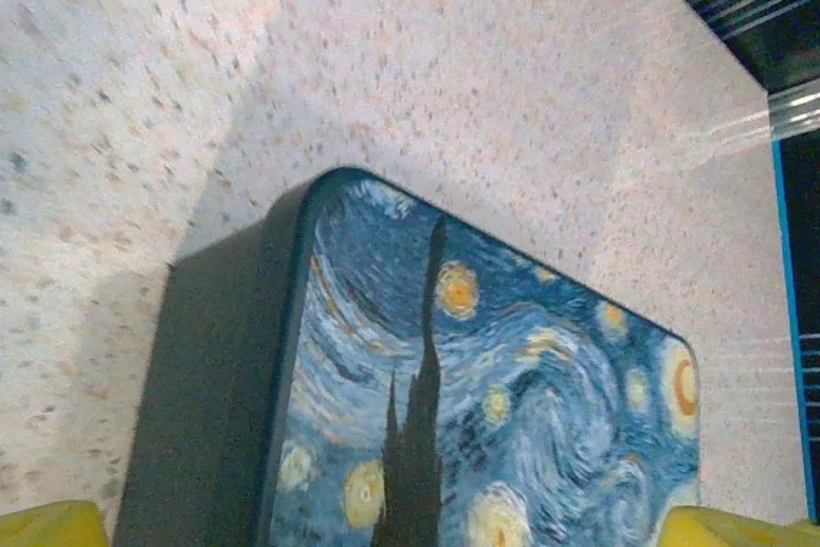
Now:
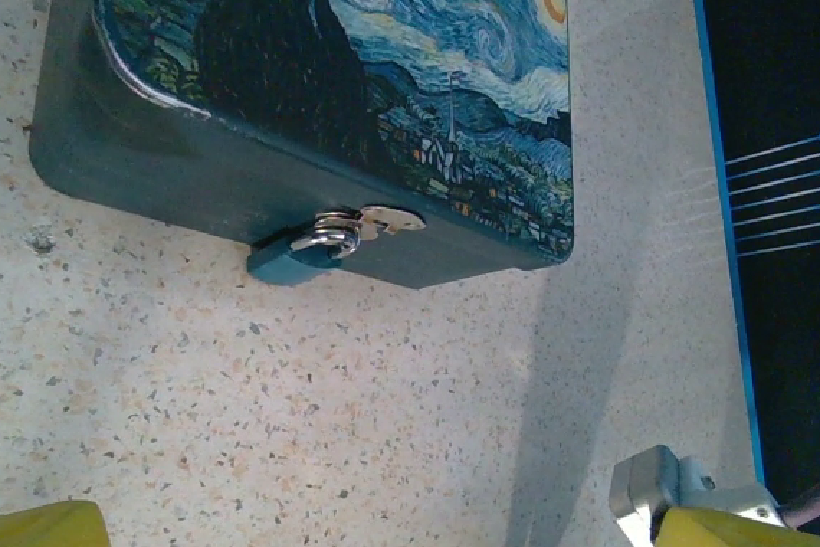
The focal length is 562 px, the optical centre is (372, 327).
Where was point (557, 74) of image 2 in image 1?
[688, 485]
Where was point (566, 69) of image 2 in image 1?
[696, 470]
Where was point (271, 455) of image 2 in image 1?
out of view
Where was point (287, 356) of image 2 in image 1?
out of view
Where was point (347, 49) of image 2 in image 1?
out of view
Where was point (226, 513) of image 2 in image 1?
out of view
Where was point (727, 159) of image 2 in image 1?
[801, 332]
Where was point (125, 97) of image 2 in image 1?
out of view
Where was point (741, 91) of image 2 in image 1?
out of view
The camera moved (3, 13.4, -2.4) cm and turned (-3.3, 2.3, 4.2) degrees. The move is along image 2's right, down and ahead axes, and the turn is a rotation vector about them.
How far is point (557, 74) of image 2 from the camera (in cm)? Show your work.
Match in image 1: (688, 485)
Lens distortion: small
Corrected for the turn = (688, 485) rotated by (3.3, -2.3, -4.2) degrees = (664, 426)
Shift in y = 426 - 74 = 352 px
Pixels from centre = 426 - 327 = 99 px
Depth = (focal length * move down - pixels from centre * move ahead) / shift = (562 * 13.4 - 99 * (-2.4)) / 352 = (7530.8 - (-237.6)) / 352 = 7768.4 / 352 = 22.1 cm
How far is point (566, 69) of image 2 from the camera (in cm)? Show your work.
Match in image 1: (696, 470)
Lens distortion: small
Corrected for the turn = (696, 470) rotated by (3.3, -2.3, -4.2) degrees = (671, 411)
Shift in y = 411 - 69 = 342 px
Pixels from centre = 411 - 327 = 84 px
Depth = (focal length * move down - pixels from centre * move ahead) / shift = (562 * 13.4 - 84 * (-2.4)) / 342 = (7530.8 - (-201.6)) / 342 = 7732.4 / 342 = 22.6 cm
